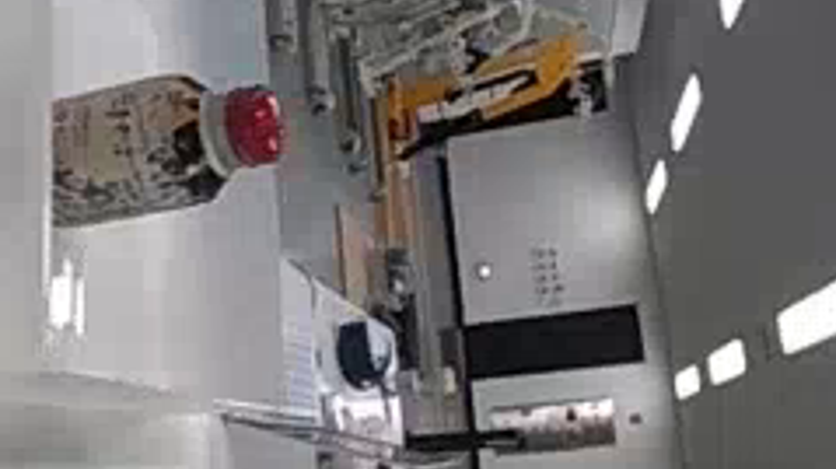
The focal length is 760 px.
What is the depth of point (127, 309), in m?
0.498
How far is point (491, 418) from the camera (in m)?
9.464
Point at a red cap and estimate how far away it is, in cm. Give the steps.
Pixel: (250, 117)
Edge pixels: (253, 89), (253, 166)
Size in the image = 166 − 89 = 77 px
Real size ≈ 3.6 cm
Distance = focal length × real size ÷ size in the image = 760 × 3.6 ÷ 77 = 35.5 cm
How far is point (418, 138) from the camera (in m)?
6.643
